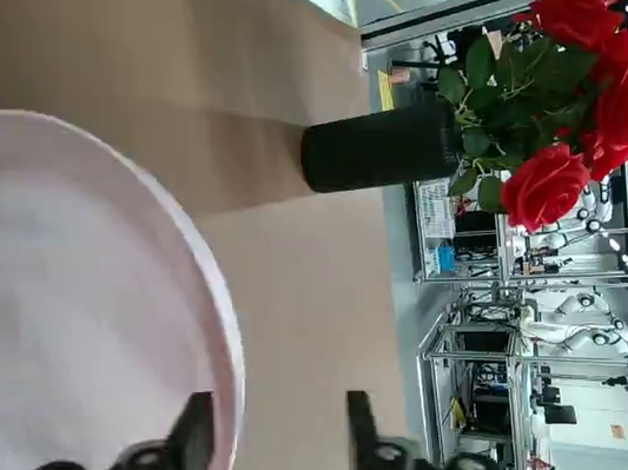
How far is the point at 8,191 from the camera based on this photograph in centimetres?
17.8

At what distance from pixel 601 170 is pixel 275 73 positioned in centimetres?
39.8

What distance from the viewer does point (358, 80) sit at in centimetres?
82.8

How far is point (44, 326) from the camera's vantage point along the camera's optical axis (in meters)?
0.20

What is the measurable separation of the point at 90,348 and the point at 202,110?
0.985 feet

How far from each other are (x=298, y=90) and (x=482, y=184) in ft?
0.89

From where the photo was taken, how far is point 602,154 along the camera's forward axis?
1.641 feet

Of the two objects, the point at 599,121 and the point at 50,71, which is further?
the point at 599,121

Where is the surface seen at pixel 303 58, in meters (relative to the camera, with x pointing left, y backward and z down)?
(0.015, -0.637, -0.245)

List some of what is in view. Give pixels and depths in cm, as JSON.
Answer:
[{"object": "plate", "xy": [61, 305], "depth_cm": 19.0}]

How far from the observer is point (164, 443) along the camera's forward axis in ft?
0.38

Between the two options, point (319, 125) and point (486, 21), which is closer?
point (319, 125)

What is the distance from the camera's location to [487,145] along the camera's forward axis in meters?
0.54

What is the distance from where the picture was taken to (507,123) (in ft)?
1.76

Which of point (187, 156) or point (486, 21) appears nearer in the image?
point (187, 156)

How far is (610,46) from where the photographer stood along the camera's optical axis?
46.2 centimetres

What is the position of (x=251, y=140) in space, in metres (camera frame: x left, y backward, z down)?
(0.069, -0.508, -0.104)

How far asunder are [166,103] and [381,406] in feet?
2.09
